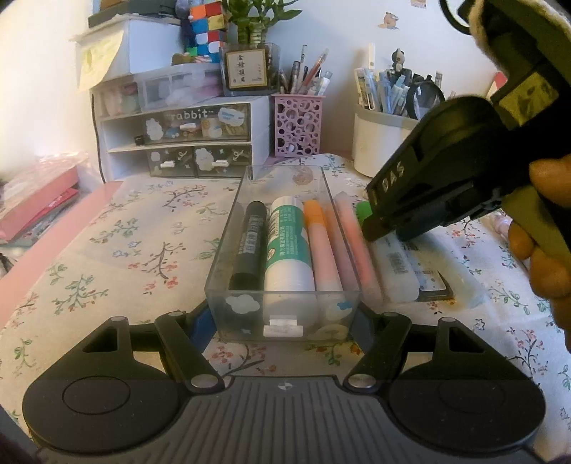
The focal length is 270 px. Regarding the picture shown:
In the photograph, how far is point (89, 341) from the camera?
0.065 meters

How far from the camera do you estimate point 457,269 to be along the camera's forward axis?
0.188 meters

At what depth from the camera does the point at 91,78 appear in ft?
0.642

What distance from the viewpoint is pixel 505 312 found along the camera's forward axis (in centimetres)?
14.4

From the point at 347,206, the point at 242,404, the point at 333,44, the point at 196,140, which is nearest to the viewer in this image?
the point at 242,404

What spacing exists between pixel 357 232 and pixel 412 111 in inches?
6.91

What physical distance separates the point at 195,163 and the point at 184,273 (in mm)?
178

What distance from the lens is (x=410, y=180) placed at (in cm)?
9.9

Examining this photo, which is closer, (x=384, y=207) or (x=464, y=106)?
(x=464, y=106)

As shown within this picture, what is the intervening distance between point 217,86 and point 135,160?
160 mm

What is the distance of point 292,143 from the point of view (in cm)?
37.8

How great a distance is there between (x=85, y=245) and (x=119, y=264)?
0.064m

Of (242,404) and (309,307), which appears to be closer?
(242,404)

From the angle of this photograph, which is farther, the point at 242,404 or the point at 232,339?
the point at 232,339

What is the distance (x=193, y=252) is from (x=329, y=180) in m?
0.193

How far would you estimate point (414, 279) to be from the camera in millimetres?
168

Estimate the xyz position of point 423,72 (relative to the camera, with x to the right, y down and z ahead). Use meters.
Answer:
(0.228, -0.277, 0.330)

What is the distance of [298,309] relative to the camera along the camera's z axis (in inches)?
4.60

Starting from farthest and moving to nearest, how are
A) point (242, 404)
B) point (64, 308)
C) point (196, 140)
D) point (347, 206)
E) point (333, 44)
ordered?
point (333, 44) → point (196, 140) → point (347, 206) → point (64, 308) → point (242, 404)

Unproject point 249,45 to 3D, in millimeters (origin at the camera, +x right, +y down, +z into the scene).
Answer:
(-48, -268, 293)

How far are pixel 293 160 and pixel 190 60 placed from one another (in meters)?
0.189

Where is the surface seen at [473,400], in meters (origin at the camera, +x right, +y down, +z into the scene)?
(0.046, 0.039, 0.044)

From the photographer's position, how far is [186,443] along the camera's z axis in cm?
3.9
